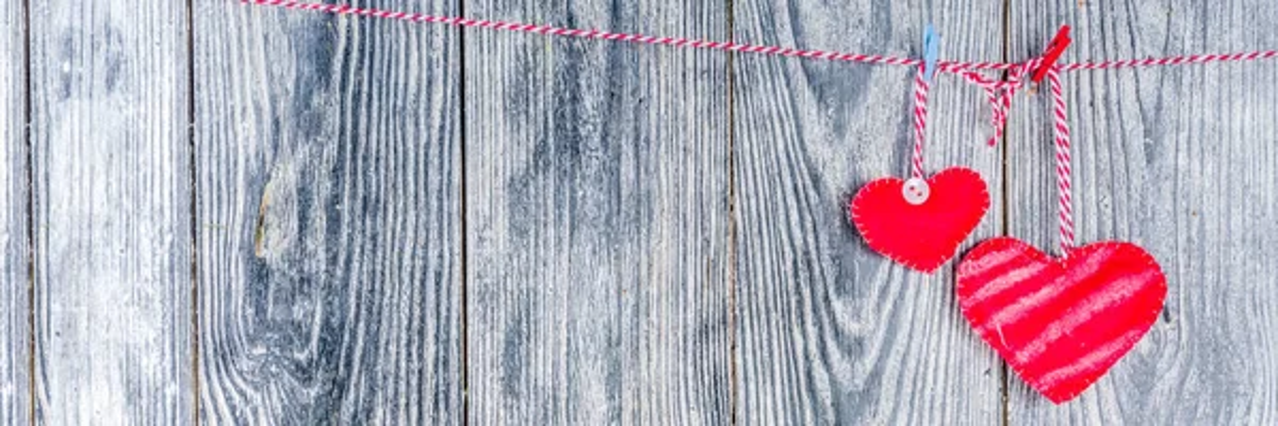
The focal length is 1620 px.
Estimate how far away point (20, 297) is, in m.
0.692
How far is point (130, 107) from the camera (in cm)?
68.7
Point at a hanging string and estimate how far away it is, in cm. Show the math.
Position in the image: (1061, 160)
Opposite edges: (1053, 67), (1068, 254)
Apparent size = √((1068 - 1053)² + (254 - 67)²) = 188 px
Real size ≈ 8.1 cm
Depth = focal length × real size / apparent size = 1620 × 8.1 / 188 = 69.8 cm
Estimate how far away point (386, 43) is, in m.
0.690
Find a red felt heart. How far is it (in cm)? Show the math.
Position in the image: (1061, 307)
Opposite edges: (959, 303), (1161, 309)
Apparent size = √((1161 - 959)² + (309 - 303)²) = 202 px
Real size ≈ 8.7 cm
Depth = focal length × real size / apparent size = 1620 × 8.7 / 202 = 69.8 cm
